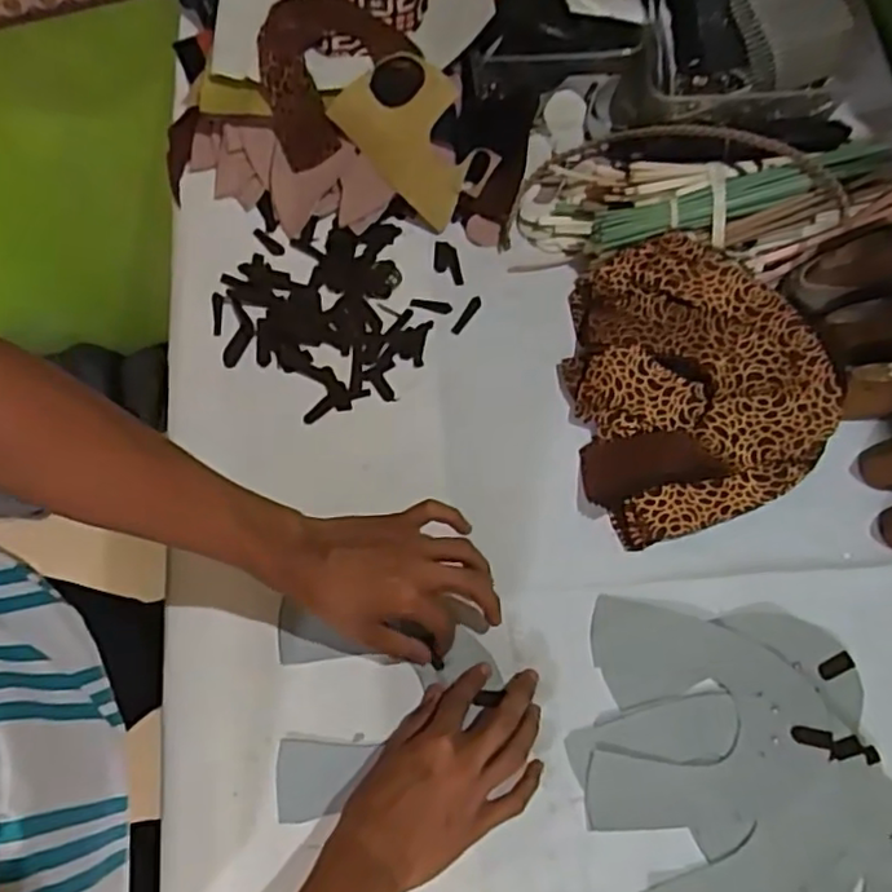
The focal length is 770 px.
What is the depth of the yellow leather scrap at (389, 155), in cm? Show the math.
Edge pixels: (338, 92), (451, 220)
Real size ≈ 14.7 cm
Apparent size = √((451 − 338)² + (220 − 92)²) = 171 px
Distance from the camera = focal length × real size ÷ apparent size = 770 × 14.7 ÷ 171 = 66.2 cm
